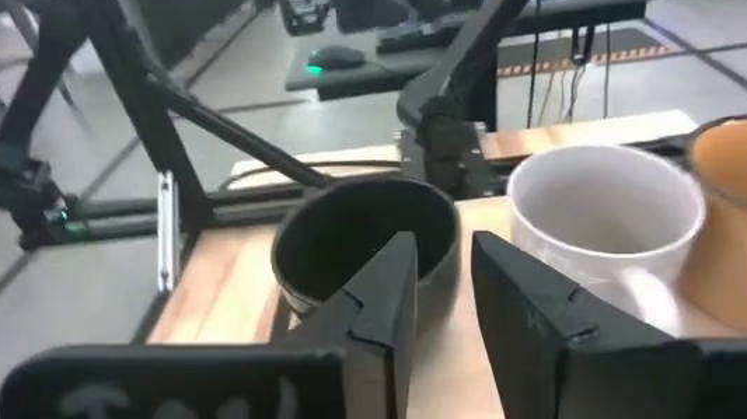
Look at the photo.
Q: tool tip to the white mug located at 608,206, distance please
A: 22.2cm
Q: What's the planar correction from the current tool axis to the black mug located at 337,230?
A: Left 5.1cm, down 8.8cm
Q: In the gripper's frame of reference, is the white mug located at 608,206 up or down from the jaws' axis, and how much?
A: Down 7.0cm
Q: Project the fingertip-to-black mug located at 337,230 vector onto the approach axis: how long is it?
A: 17.1cm
